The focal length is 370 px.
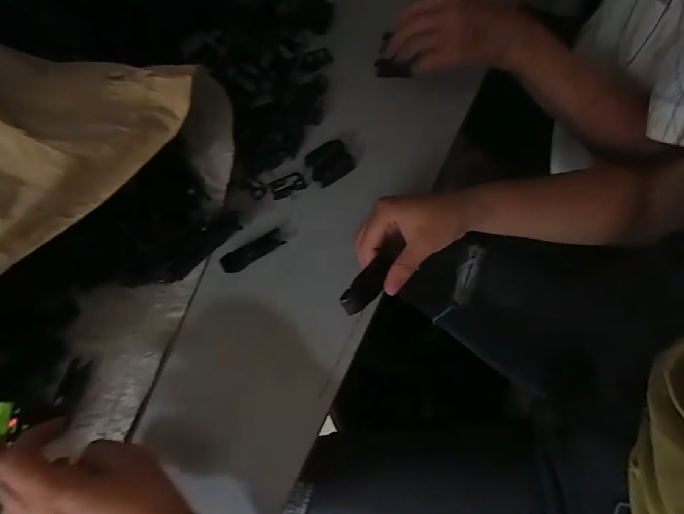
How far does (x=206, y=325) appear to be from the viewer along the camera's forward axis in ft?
1.202

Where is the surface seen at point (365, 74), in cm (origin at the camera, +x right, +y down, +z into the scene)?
(3.0, -23.5, 48.0)

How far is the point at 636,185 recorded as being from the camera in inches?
13.43

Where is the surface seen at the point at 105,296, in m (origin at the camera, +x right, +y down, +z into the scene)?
(-0.238, 0.040, 0.375)

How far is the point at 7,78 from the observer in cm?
27.6

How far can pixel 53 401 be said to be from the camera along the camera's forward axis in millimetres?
334

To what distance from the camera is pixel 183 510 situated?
25.7cm

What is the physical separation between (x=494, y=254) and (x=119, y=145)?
41.9 centimetres

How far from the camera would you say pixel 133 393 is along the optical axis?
13.40 inches

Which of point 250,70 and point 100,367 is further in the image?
point 250,70

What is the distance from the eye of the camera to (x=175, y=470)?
0.317 metres

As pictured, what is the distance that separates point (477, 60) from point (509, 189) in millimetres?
154

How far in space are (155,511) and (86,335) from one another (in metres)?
0.193

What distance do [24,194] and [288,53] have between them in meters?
0.384

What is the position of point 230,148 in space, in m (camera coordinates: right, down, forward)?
(-0.119, -0.117, 0.400)

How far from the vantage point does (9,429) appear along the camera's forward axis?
0.313 meters

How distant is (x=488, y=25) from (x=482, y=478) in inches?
18.41

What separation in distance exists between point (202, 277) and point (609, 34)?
553 millimetres

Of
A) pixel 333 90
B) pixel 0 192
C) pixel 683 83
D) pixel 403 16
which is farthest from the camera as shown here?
pixel 333 90

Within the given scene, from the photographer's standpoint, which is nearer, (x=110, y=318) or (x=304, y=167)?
(x=110, y=318)

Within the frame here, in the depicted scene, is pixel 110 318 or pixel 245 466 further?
pixel 110 318

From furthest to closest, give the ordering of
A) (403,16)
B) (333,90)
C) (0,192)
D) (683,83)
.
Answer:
1. (333,90)
2. (403,16)
3. (683,83)
4. (0,192)

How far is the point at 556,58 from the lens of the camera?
374 millimetres
